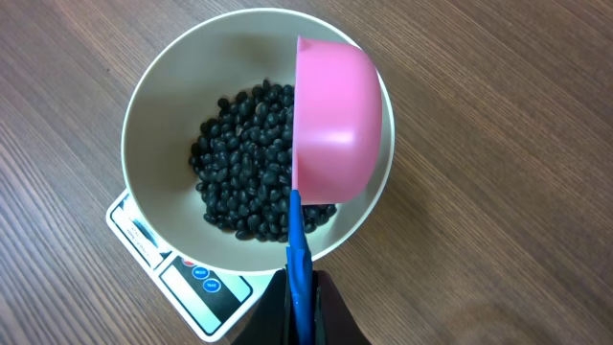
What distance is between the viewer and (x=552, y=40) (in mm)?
283

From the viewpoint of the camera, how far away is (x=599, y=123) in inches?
10.46

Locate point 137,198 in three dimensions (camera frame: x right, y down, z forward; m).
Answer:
(-0.100, 0.016, 0.187)

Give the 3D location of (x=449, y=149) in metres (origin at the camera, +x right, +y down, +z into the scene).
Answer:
(0.130, -0.020, 0.274)

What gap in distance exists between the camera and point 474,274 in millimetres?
254

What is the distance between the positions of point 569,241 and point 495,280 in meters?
0.07

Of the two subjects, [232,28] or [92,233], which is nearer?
[232,28]

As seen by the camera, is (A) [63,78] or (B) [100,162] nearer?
(B) [100,162]

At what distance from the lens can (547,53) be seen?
0.28 meters

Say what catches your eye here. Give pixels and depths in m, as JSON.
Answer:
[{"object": "pink scoop", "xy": [334, 125], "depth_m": 0.124}, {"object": "bowl", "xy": [152, 114], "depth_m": 0.211}]

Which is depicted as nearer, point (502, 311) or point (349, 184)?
point (349, 184)

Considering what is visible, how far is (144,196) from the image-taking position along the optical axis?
0.19 m

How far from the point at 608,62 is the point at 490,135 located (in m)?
0.12

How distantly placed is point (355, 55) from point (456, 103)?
0.19 metres

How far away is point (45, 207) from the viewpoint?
30.2 centimetres

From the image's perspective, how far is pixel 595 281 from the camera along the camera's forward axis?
0.24m

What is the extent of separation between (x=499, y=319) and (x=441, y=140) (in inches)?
6.03

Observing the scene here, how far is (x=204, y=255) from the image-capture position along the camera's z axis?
0.18 meters
